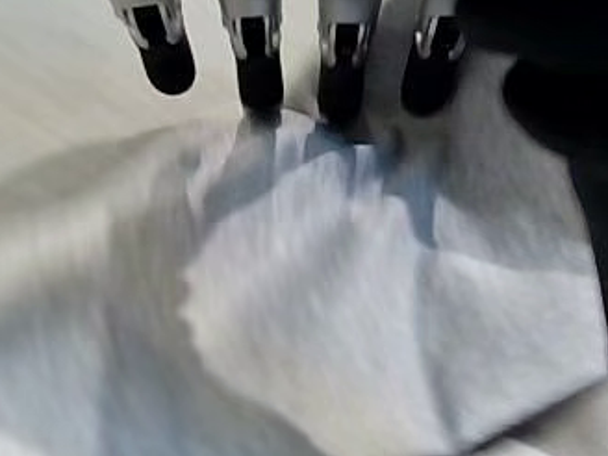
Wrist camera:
Q1. Along the viewing direction, how far away is pixel (290, 136)? Round it.
A1. 6 inches

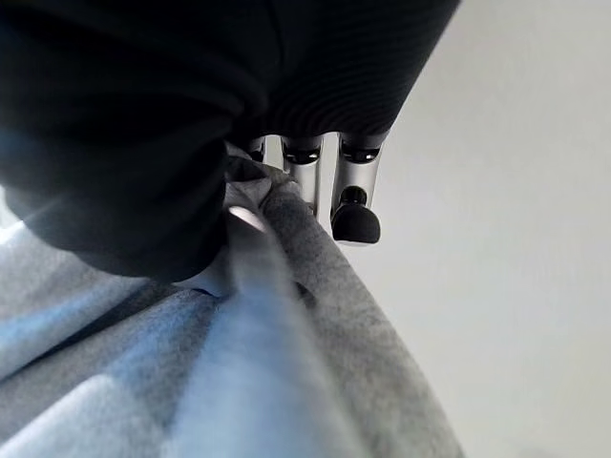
Q2. Along the viewing direction, how far away is pixel (357, 173)? Round it.
A2. 5 inches

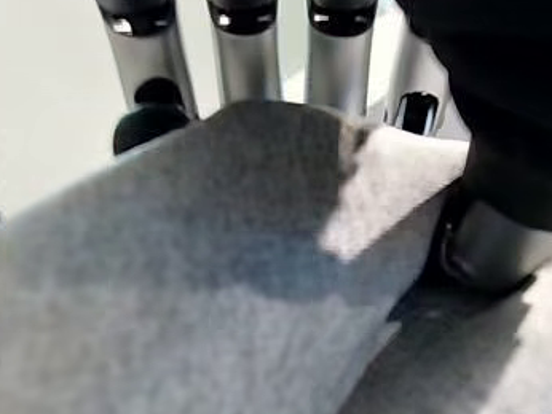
Q3. Along the viewing direction, how far away is pixel (118, 16)? Round it.
A3. 4 inches

